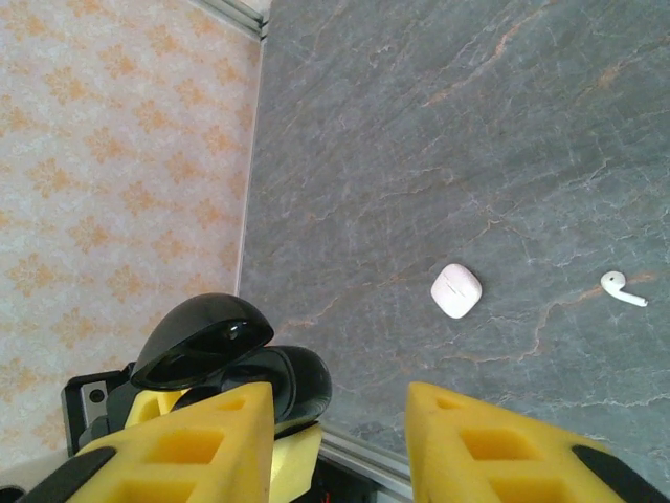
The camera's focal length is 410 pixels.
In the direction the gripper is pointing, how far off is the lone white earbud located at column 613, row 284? Around 7.7 inches to go.
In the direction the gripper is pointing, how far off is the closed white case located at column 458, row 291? Around 10.2 inches to go.
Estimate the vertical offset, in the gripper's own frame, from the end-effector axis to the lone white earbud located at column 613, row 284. The gripper should go 3.4 inches down.
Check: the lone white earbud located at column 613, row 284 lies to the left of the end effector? No.
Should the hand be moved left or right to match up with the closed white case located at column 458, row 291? Right!
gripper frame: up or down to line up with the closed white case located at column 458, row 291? Move the gripper down.
